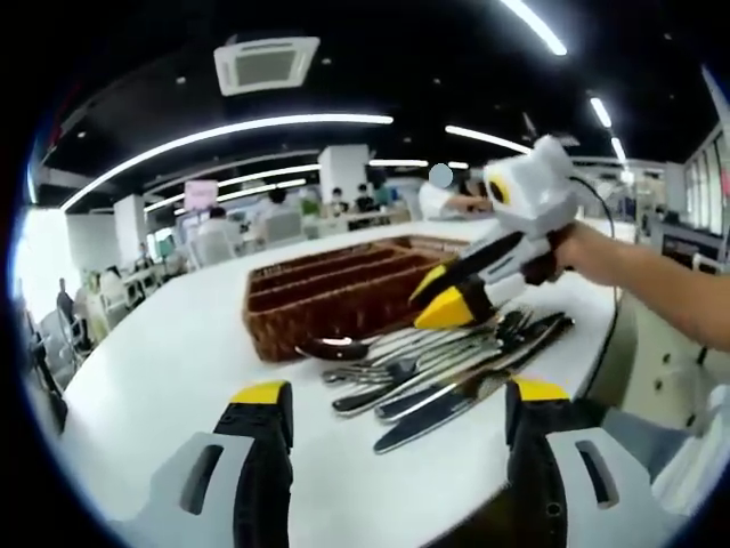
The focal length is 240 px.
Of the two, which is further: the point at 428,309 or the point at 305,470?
the point at 428,309

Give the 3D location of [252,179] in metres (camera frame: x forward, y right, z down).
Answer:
(3.728, -2.479, -1.887)

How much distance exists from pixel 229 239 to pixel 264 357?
6.870 ft

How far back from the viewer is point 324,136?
3535 mm

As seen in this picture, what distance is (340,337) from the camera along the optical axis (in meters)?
0.23

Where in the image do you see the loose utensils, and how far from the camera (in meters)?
(438, 365), 0.185 meters

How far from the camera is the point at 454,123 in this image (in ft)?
11.25

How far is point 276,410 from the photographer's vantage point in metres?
0.09

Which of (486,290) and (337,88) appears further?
(337,88)

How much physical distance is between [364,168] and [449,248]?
3.92 metres

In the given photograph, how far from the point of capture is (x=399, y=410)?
0.14m

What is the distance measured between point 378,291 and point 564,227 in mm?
195

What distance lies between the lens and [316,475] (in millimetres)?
98

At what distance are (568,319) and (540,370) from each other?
0.10 m

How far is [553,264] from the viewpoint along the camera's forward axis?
183mm

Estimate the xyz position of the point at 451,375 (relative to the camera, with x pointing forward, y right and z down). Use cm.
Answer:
(17.1, 5.0, 7.1)

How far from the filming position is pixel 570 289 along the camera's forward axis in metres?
0.28

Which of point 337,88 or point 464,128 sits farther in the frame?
point 464,128
